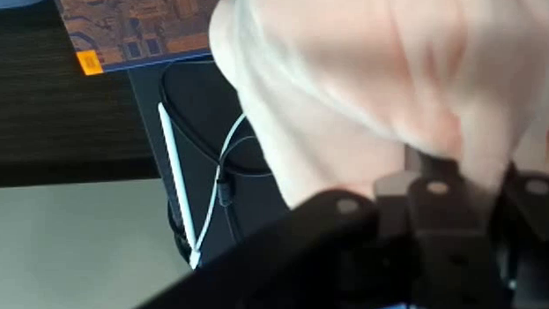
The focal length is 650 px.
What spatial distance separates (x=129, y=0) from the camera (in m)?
0.494

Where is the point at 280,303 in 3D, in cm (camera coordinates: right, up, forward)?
(0.1, -2.3, 10.2)

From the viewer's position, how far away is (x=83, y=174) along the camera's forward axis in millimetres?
1470

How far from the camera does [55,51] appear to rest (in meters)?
1.369

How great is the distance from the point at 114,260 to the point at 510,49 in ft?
3.662

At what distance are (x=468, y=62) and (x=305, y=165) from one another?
0.048 meters

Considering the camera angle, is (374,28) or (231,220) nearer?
(374,28)

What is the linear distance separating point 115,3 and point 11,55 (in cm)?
100.1

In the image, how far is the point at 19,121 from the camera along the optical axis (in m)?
1.480

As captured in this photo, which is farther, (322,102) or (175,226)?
(175,226)

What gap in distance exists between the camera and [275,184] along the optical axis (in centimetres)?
59.7

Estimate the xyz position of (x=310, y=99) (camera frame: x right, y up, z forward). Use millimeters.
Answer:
(9, 14, 157)

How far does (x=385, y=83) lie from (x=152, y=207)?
1200mm

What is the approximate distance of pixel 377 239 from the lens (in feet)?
0.395

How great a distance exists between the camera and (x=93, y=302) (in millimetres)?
1095

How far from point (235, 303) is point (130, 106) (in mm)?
1339

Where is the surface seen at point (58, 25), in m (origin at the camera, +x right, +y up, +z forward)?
(-0.432, 0.262, 1.334)

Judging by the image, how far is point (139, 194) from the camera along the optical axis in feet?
4.475

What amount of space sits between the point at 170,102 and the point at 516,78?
1.508 feet

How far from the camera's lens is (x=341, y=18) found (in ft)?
0.473

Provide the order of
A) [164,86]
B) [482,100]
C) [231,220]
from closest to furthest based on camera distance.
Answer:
[482,100] < [164,86] < [231,220]

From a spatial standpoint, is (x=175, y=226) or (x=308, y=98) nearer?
(x=308, y=98)

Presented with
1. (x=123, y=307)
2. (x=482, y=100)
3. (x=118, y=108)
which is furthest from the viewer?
(x=118, y=108)
